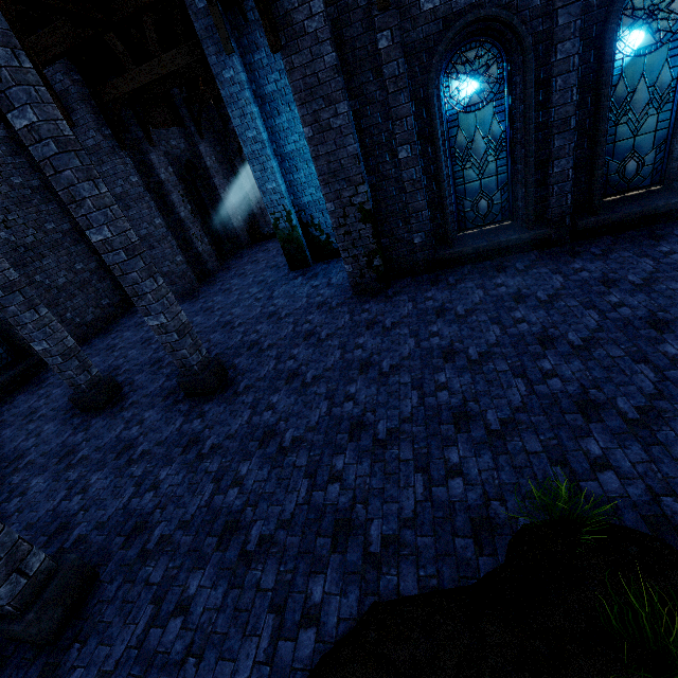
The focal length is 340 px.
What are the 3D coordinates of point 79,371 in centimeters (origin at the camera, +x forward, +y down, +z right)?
(756, 72, -578)

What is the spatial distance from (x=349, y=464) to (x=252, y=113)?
1012cm

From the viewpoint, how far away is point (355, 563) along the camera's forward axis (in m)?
3.52

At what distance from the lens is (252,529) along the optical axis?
4.19 m

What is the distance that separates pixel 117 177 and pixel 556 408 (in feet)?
46.1

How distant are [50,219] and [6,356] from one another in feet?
16.6

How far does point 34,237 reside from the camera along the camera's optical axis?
1155cm

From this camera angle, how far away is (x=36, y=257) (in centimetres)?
1152

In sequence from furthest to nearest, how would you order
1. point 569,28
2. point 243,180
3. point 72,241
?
point 243,180 > point 72,241 > point 569,28

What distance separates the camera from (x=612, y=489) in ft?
11.1

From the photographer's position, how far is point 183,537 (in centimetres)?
438

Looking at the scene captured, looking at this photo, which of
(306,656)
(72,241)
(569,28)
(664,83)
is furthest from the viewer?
(72,241)

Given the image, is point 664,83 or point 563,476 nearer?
point 563,476

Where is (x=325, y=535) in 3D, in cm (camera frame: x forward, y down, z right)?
(386, 223, -15)

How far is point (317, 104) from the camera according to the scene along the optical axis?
6.79 metres

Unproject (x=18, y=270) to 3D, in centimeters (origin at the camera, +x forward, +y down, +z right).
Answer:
(1095, -221, -1035)

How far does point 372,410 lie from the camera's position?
5293 millimetres

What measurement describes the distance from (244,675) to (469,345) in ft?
16.9

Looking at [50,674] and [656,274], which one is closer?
[50,674]

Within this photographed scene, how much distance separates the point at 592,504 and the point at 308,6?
8.44 metres

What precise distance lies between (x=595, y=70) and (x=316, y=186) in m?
7.22

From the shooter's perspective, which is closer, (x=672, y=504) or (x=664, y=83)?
(x=672, y=504)

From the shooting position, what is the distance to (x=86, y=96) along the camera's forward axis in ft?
34.7
